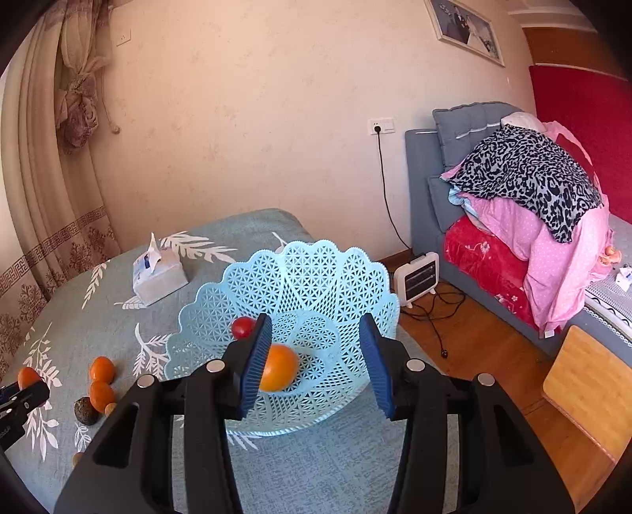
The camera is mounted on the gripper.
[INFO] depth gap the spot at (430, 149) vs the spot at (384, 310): 104cm
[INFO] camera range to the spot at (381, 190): 136cm
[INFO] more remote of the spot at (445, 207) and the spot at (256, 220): the spot at (445, 207)
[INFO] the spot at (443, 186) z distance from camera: 117cm
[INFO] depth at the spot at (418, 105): 120cm
